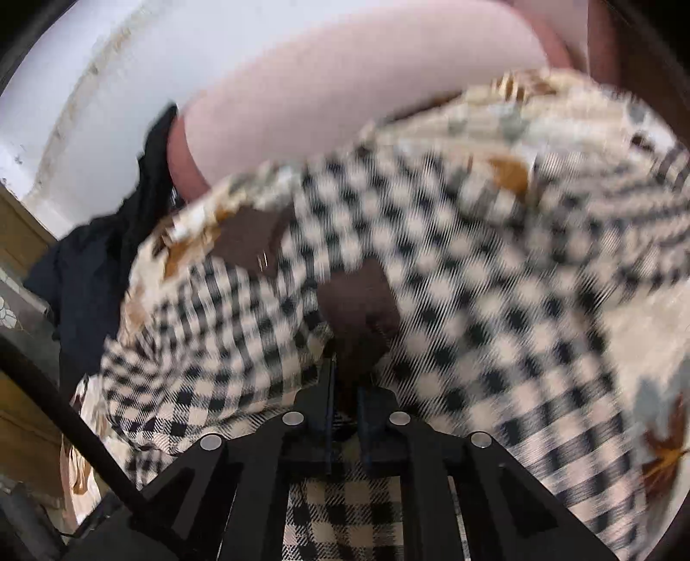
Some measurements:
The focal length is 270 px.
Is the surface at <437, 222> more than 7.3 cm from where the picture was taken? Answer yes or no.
yes
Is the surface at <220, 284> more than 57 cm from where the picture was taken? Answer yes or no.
no
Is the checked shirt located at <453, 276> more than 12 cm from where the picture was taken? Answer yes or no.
yes
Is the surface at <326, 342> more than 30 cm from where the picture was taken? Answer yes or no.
no
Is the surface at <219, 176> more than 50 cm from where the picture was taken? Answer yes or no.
no
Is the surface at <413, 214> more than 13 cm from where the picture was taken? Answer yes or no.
yes
